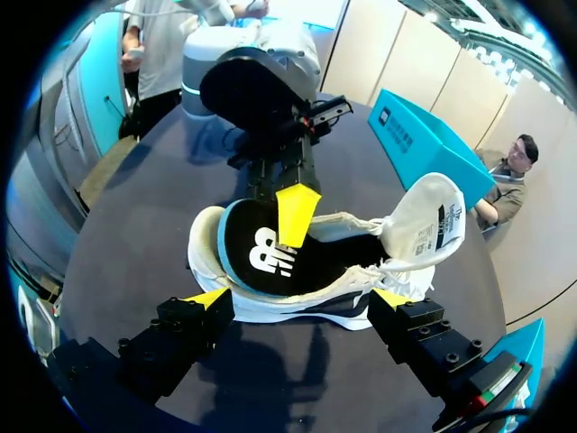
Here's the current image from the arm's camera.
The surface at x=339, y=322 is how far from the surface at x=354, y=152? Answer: 14.7 inches.
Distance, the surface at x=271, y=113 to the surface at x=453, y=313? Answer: 15.6 inches.
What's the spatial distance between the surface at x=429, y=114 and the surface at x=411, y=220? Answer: 27.1 inches.
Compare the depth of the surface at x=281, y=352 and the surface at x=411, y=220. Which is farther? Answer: The surface at x=281, y=352.
